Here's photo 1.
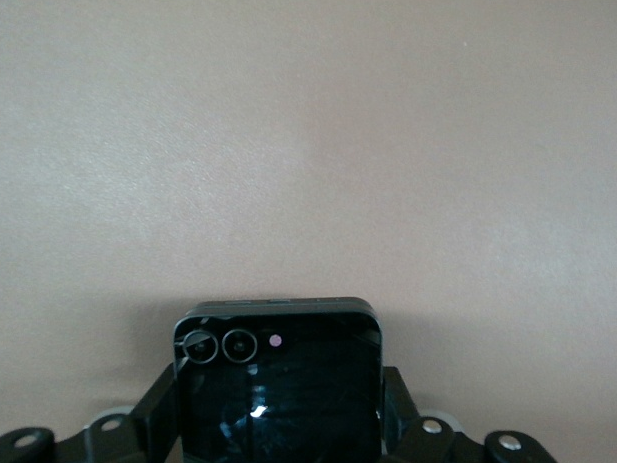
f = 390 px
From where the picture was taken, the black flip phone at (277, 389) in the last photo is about 5.0 inches away.
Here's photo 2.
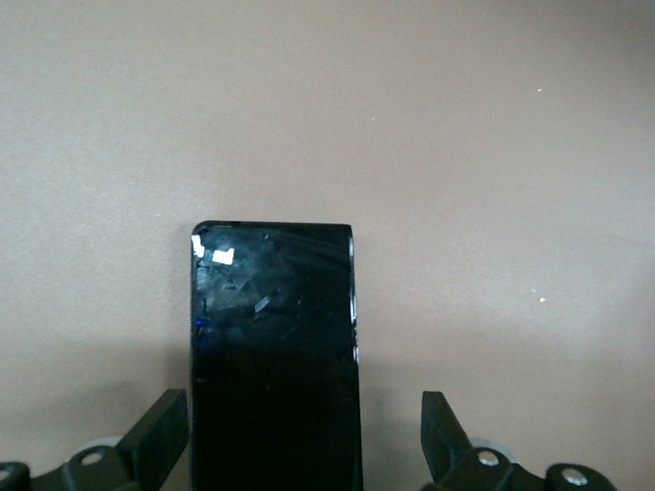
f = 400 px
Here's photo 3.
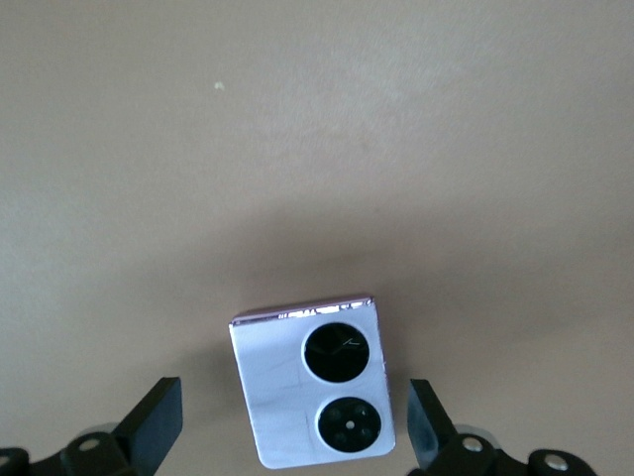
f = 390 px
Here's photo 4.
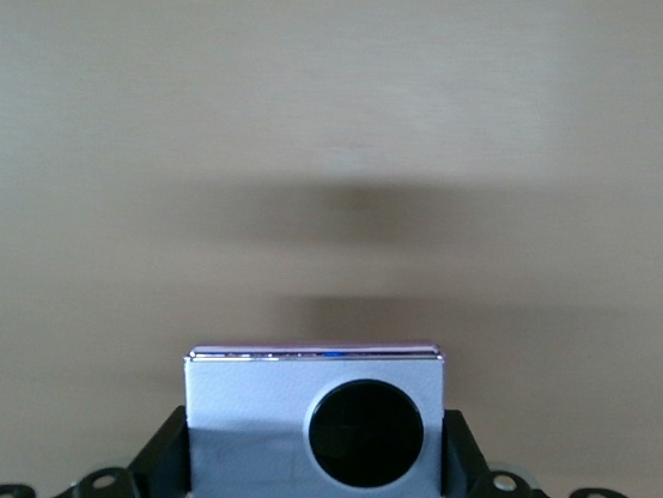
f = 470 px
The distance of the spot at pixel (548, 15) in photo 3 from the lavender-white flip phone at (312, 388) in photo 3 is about 8.3 inches.
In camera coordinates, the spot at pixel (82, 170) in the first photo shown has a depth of 6.0 inches.
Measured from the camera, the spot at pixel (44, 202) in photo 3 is 7.8 inches away.
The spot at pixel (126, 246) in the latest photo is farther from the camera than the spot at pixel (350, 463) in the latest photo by 4.2 inches.
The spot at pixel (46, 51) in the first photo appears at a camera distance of 6.0 inches.
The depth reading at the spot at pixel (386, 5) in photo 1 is 7.0 inches.
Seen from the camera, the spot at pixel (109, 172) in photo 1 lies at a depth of 6.1 inches.
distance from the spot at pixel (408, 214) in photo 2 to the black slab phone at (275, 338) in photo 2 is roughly 3.8 inches
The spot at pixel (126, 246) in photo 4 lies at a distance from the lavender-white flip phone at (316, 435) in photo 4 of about 6.1 inches.
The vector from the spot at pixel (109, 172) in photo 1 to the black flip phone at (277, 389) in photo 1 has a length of 4.2 inches.
